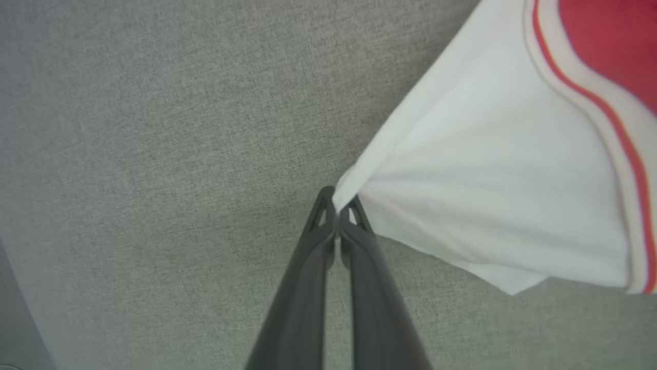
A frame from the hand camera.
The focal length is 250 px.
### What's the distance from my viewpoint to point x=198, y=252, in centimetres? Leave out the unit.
13.1

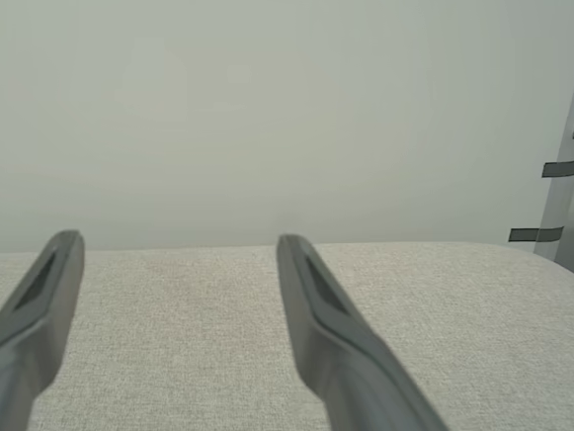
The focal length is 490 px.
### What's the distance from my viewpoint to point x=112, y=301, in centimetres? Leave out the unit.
39.9

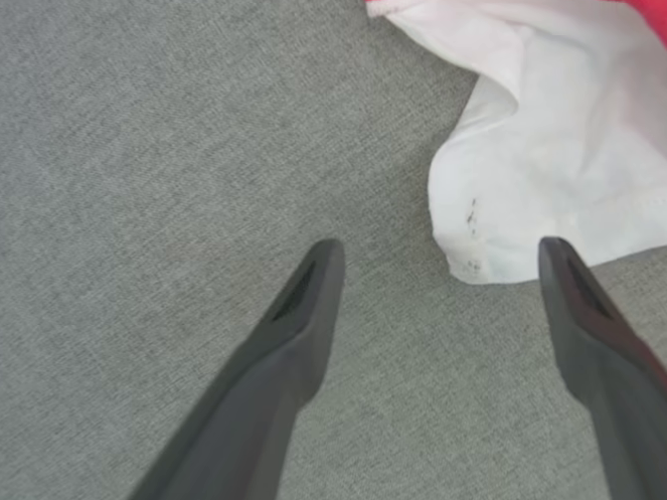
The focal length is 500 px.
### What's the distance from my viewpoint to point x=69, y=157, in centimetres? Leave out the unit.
18.3

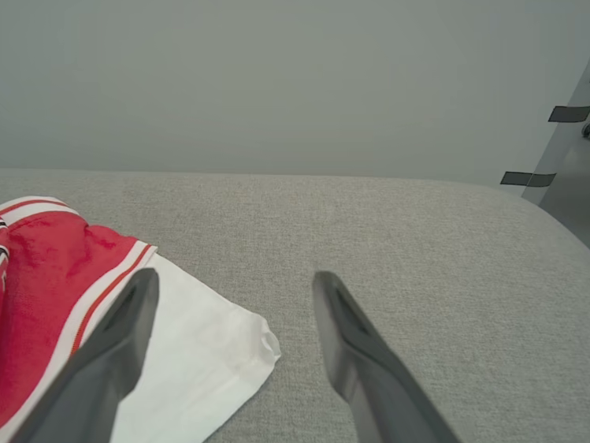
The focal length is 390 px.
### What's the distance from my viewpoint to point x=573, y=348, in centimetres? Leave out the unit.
25.4

